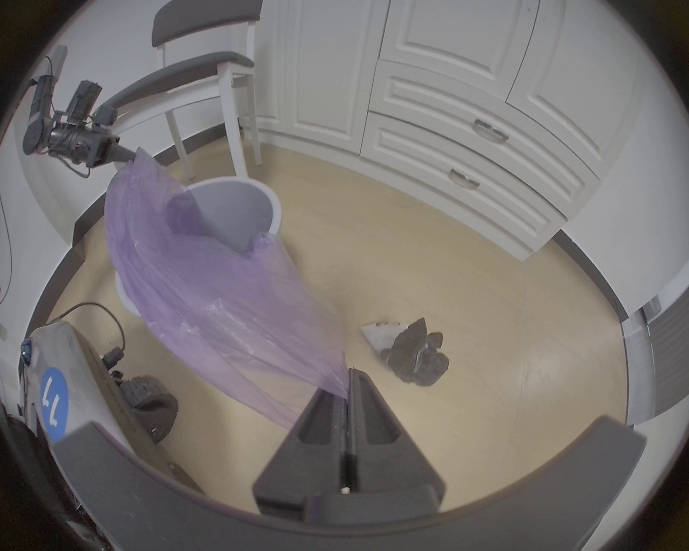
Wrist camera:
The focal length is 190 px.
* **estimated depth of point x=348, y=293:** 0.42 metres
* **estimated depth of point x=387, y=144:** 0.58 metres
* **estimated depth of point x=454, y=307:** 0.44 metres
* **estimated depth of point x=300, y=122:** 0.67 metres
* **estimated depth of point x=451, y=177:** 0.55 metres
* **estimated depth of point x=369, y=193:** 0.66 metres
